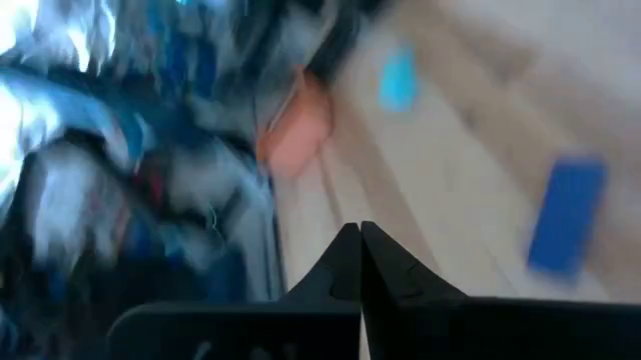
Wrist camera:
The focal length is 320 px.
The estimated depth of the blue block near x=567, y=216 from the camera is 19.8cm.
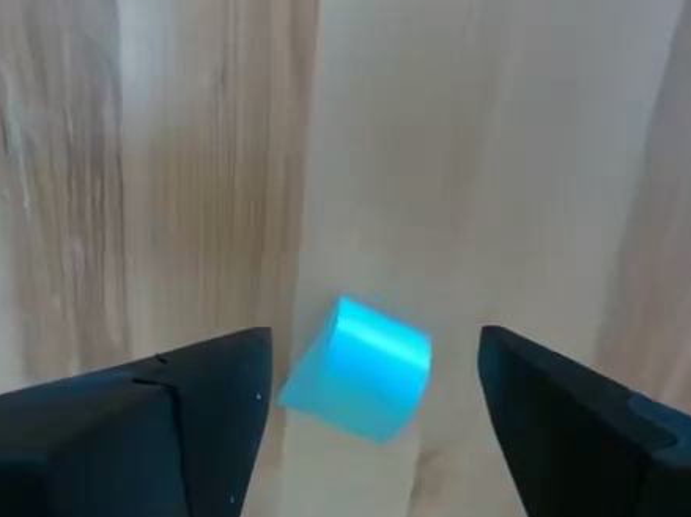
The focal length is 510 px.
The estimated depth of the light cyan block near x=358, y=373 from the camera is 12.9cm.
